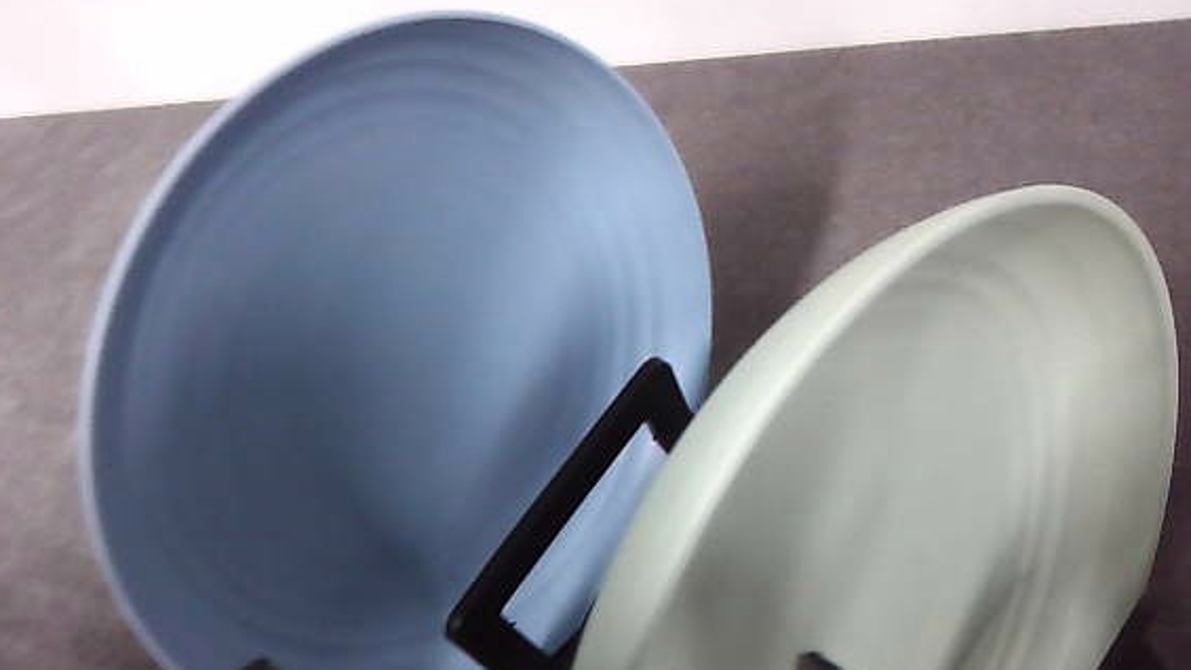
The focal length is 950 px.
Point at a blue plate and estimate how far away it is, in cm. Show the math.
Position in the image: (382, 293)
Endpoints: (168, 669), (591, 55)
Size in the image = √((591 − 168)² + (669 − 55)²) = 746 px
True size ≈ 19.4 cm
Distance from the camera = focal length × true size ÷ size in the image = 950 × 19.4 ÷ 746 = 24.7 cm
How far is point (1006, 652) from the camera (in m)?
0.253
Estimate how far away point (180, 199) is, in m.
0.209
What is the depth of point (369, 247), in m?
0.258
